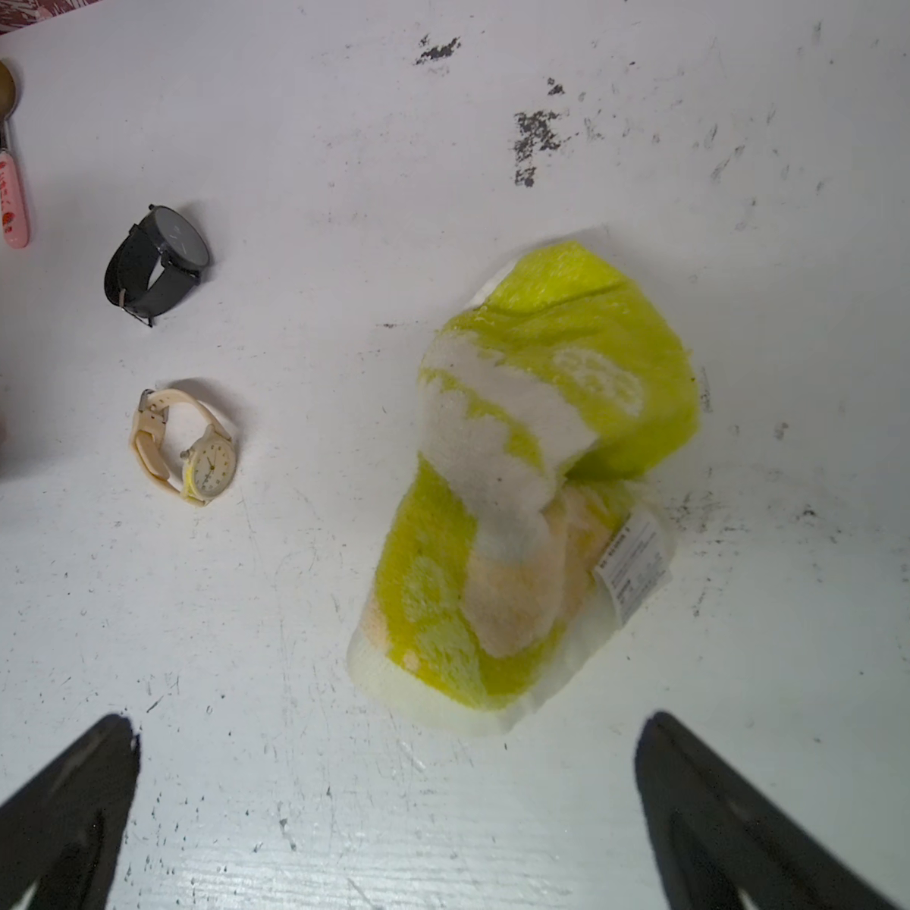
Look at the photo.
how long the cream watch at <211, 459> is? Measure in centimetres. Answer: Roughly 6.9 centimeters.
How wide is the cream watch at <211, 459>, for grasping purposes? Measure in centimetres. Answer: Roughly 4.9 centimeters.
Need the farther of the towel at <560, 393> and the black watch at <165, 241> from the camera. Answer: The black watch.
Based on this photo, what's the distance between the cream watch at <211, 459> and the black watch at <165, 241>? Measure in centimetres. Answer: Roughly 12.2 centimeters.
